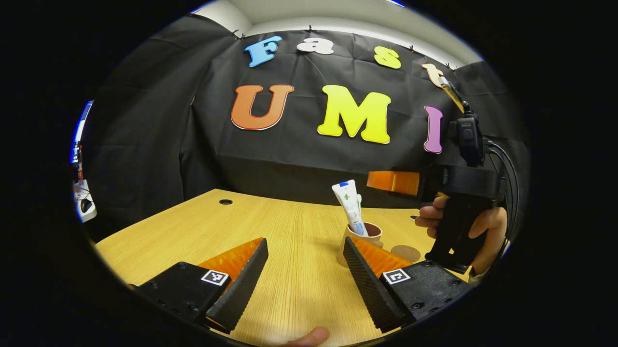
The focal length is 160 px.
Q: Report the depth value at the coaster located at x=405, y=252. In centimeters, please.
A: 27.1
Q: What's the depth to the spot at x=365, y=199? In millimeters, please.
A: 657
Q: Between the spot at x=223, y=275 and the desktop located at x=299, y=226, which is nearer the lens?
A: spot at x=223, y=275
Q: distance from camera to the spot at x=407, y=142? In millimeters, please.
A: 609
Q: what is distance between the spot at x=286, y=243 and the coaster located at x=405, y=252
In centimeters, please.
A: 28.5
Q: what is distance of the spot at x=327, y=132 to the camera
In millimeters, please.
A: 599
